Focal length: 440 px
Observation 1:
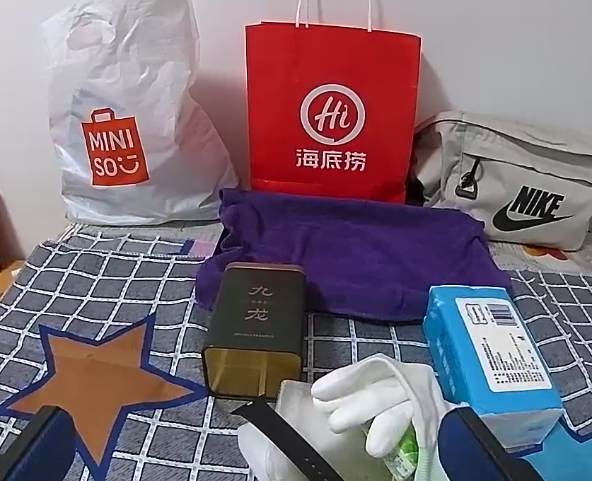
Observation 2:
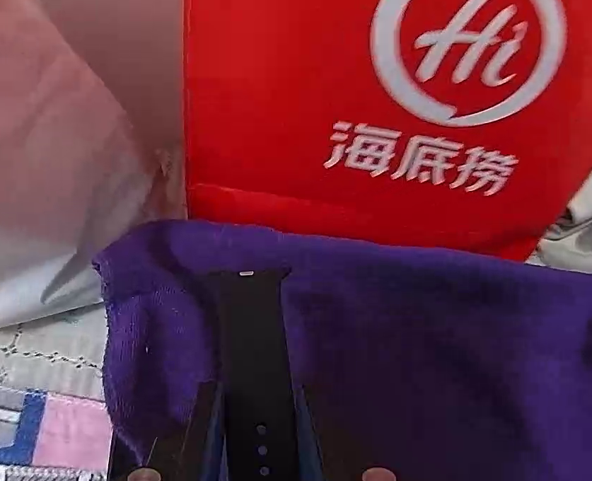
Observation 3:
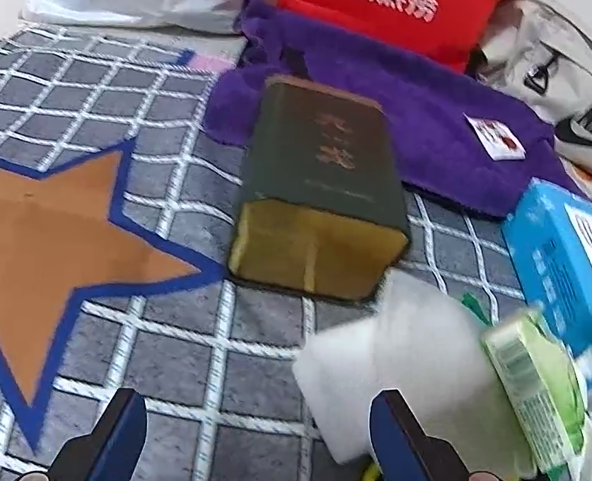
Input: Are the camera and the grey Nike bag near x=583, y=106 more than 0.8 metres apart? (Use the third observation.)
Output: nope
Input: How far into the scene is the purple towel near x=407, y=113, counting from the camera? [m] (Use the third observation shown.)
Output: around 0.397 metres
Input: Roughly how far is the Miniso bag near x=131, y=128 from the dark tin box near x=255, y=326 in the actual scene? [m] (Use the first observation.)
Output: around 0.298 metres
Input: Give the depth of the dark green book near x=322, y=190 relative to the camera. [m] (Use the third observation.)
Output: around 0.189 metres
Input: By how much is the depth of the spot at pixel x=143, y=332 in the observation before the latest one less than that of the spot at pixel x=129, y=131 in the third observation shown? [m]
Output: 0.102 metres
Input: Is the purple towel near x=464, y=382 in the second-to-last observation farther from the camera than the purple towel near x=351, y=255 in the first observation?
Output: nope
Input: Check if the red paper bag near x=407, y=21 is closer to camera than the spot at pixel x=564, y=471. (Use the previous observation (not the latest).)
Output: yep
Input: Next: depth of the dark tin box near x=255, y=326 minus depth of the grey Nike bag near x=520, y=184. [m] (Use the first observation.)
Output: around -0.230 metres
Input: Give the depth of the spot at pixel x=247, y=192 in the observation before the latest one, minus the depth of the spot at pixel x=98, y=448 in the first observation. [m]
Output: -0.071 metres
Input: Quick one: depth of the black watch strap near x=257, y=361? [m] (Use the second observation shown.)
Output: around 0.123 metres
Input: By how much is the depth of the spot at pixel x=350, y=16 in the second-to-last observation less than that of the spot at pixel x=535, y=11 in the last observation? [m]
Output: 0.261 metres
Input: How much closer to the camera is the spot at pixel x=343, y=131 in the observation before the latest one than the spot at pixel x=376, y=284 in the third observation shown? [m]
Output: 0.031 metres
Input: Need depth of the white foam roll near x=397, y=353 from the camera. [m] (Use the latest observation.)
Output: around 0.164 metres
